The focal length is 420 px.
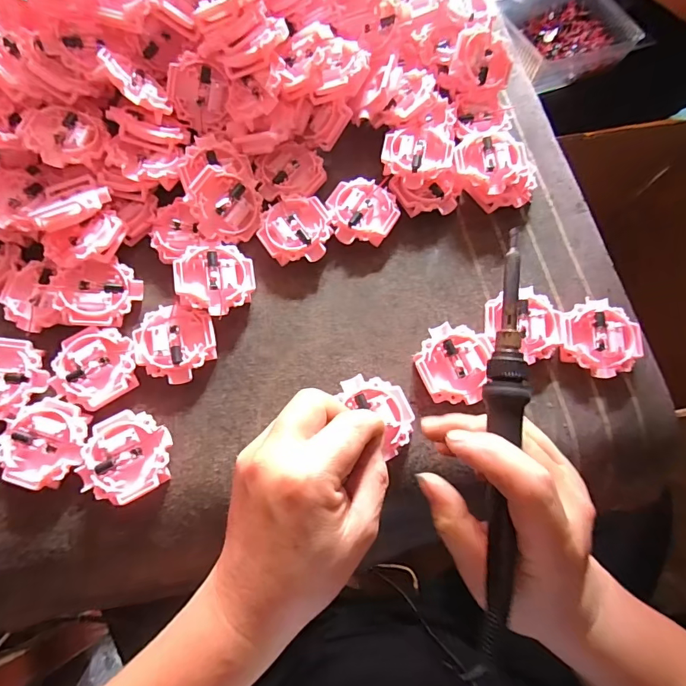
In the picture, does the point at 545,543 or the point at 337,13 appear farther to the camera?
the point at 337,13

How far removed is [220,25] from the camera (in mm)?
291

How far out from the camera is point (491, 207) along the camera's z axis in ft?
1.083

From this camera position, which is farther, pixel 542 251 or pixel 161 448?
pixel 542 251

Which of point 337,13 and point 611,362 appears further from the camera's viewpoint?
point 337,13

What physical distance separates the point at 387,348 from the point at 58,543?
0.242m

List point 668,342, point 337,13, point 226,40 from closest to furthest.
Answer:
1. point 226,40
2. point 337,13
3. point 668,342

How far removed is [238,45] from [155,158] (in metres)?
0.098

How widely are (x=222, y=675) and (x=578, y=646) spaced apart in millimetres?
188

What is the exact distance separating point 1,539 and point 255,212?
266 millimetres

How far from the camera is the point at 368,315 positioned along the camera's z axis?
1.004ft

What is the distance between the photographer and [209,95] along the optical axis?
1.070ft

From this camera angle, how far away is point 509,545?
200 mm

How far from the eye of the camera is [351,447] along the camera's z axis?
21.5cm

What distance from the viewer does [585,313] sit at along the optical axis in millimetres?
296

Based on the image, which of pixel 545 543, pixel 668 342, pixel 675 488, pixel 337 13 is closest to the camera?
pixel 545 543

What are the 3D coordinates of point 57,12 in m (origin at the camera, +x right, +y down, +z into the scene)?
(-0.195, -0.226, 0.289)

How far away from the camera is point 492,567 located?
20.2cm

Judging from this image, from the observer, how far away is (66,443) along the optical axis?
26.5cm

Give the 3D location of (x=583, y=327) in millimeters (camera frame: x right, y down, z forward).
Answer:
(168, -11, 295)

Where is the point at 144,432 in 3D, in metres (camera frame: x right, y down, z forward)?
(-0.124, 0.056, 0.264)

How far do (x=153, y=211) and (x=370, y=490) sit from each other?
0.254 metres
